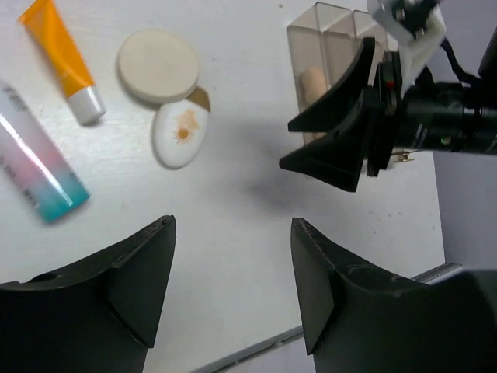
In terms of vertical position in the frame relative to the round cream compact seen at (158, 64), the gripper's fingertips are further down.
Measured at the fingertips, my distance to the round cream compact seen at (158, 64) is 257 mm.
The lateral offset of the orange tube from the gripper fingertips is 179 mm left.
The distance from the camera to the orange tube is 276 mm.
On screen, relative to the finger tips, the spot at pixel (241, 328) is lower.
